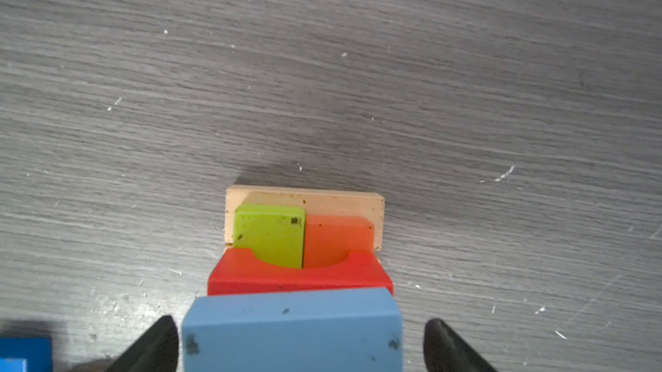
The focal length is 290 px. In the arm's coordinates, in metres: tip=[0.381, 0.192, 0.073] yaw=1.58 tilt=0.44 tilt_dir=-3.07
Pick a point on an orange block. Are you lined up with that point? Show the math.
Orange block: pixel (335, 239)
Going straight down, the gripper lands at: (301, 332)
Error right in the image ≈ 0.013 m
Error up in the image ≈ 0.020 m
Image right, in the arm's axes = (cos(yaw), sin(yaw)) = (cos(1.58), sin(1.58)) = (-0.009, 1.000)
Image up, in the arm's axes = (-sin(yaw), cos(yaw)) = (-1.000, -0.009)
Move = error right * image right + error up * image up = 0.013 * (-0.009, 1.000) + 0.020 * (-1.000, -0.009) = (-0.020, 0.013) m
Goal = tip + move = (0.381, 0.192) + (-0.020, 0.013) = (0.361, 0.205) m
Length of the move = sqrt((-0.020)^2 + 0.013^2) = 0.024 m
Lined up (within 0.02 m)? 0.024 >= 0.02, so no
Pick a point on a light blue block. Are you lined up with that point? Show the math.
Light blue block: pixel (293, 354)
Going straight down, the gripper lands at: (301, 332)
Error right in the image ≈ -0.002 m
Error up in the image ≈ 0.003 m
Image right, in the arm's axes = (cos(yaw), sin(yaw)) = (cos(1.58), sin(1.58)) = (-0.009, 1.000)
Image up, in the arm's axes = (-sin(yaw), cos(yaw)) = (-1.000, -0.009)
Move = error right * image right + error up * image up = -0.002 * (-0.009, 1.000) + 0.003 * (-1.000, -0.009) = (-0.003, -0.002) m
Goal = tip + move = (0.381, 0.192) + (-0.003, -0.002) = (0.378, 0.190) m
Length of the move = sqrt((-0.003)^2 + (-0.002)^2) = 0.004 m
Lined up (within 0.02 m)? 0.004 < 0.02, so yes
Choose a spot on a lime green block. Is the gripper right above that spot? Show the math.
Lime green block: pixel (270, 234)
Going straight down, the gripper lands at: (301, 332)
Error right in the image ≈ -0.014 m
Error up in the image ≈ 0.021 m
Image right, in the arm's axes = (cos(yaw), sin(yaw)) = (cos(1.58), sin(1.58)) = (-0.009, 1.000)
Image up, in the arm's axes = (-sin(yaw), cos(yaw)) = (-1.000, -0.009)
Move = error right * image right + error up * image up = -0.014 * (-0.009, 1.000) + 0.021 * (-1.000, -0.009) = (-0.021, -0.014) m
Goal = tip + move = (0.381, 0.192) + (-0.021, -0.014) = (0.360, 0.178) m
Length of the move = sqrt((-0.021)^2 + (-0.014)^2) = 0.025 m
Lined up (within 0.02 m)? 0.025 >= 0.02, so no
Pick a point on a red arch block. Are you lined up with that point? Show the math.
Red arch block: pixel (299, 277)
Going straight down, the gripper lands at: (301, 332)
Error right in the image ≈ -0.001 m
Error up in the image ≈ 0.014 m
Image right, in the arm's axes = (cos(yaw), sin(yaw)) = (cos(1.58), sin(1.58)) = (-0.009, 1.000)
Image up, in the arm's axes = (-sin(yaw), cos(yaw)) = (-1.000, -0.009)
Move = error right * image right + error up * image up = -0.001 * (-0.009, 1.000) + 0.014 * (-1.000, -0.009) = (-0.014, -0.001) m
Goal = tip + move = (0.381, 0.192) + (-0.014, -0.001) = (0.367, 0.191) m
Length of the move = sqrt((-0.014)^2 + (-0.001)^2) = 0.014 m
Lined up (within 0.02 m)? 0.014 < 0.02, so yes
